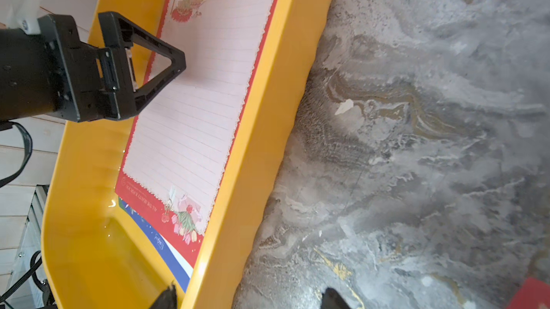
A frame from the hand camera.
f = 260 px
To touch the paper near 219,8, the robot must shift its gripper 1in left, 4in up and 8in forward.
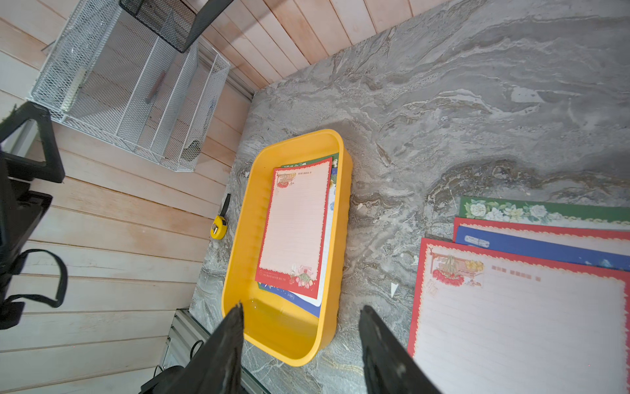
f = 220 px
To touch the paper near 519,324, the robot must shift its gripper 9in right, 5in down and 3in forward.
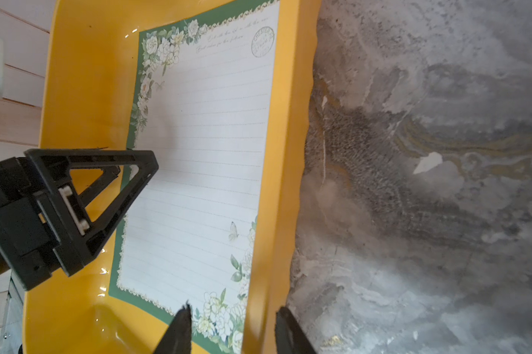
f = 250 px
To touch the paper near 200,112, the robot must shift its gripper 1in left, 2in up and 6in forward.
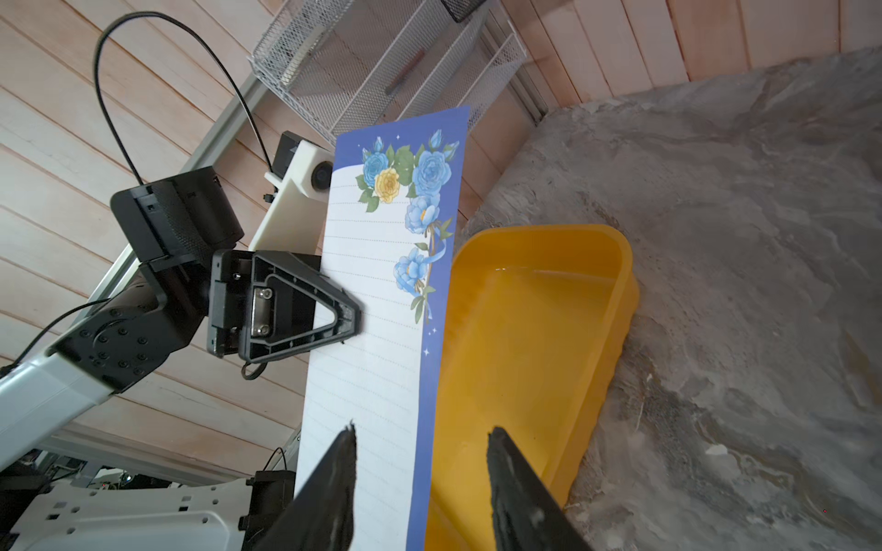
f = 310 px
To touch the blue rose sheet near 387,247, the robot must shift its gripper 1in left, 1in up and 3in forward.
